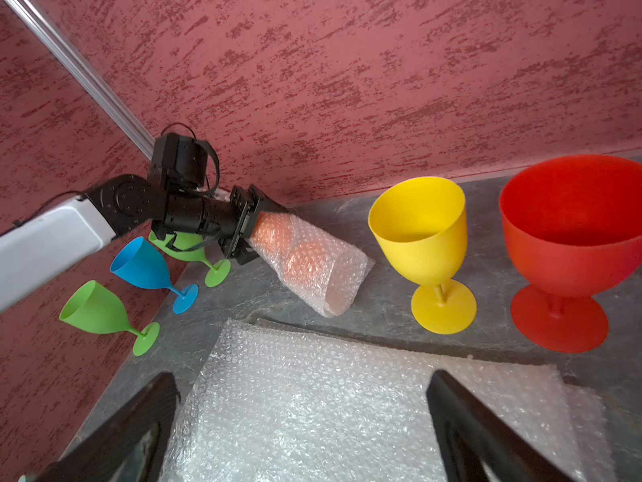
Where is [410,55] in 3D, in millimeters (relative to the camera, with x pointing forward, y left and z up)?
(389, -124, 244)

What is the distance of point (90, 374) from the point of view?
1.902 ft

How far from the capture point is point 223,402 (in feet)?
1.222

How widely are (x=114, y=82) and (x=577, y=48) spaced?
83.6 centimetres

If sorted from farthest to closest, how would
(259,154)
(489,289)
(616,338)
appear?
(259,154) → (489,289) → (616,338)

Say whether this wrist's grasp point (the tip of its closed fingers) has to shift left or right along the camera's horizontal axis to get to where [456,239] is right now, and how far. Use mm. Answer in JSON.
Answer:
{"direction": "right", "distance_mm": 124}

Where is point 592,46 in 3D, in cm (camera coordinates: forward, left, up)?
(34.0, -31.4, 21.1)

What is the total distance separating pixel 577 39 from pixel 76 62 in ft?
2.914

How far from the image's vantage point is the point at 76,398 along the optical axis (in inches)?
21.93

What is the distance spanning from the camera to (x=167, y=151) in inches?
13.67

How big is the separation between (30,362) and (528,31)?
96.3 centimetres

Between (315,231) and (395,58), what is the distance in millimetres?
259

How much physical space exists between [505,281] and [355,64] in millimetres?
351

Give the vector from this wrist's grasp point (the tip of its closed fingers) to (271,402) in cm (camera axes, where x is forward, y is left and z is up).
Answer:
(25.2, 5.7, -14.5)

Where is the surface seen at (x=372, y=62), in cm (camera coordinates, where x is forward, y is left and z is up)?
(40.7, -7.4, 24.9)

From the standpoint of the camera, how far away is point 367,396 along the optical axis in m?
0.312

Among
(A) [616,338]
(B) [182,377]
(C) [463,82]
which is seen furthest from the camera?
(B) [182,377]

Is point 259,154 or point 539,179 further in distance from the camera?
point 259,154

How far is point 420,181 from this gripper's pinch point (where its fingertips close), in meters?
0.241

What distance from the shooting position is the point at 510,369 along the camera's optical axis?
0.269 m

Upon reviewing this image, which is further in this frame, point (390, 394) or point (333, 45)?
point (333, 45)

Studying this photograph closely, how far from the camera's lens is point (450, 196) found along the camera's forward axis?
0.267 meters

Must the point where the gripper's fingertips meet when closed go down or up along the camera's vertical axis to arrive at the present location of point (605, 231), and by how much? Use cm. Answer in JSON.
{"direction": "up", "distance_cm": 5.6}

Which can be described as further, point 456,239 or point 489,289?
point 489,289

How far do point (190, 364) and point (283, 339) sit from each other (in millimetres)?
224

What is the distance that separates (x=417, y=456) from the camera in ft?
0.860

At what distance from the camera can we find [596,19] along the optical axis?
32.3cm
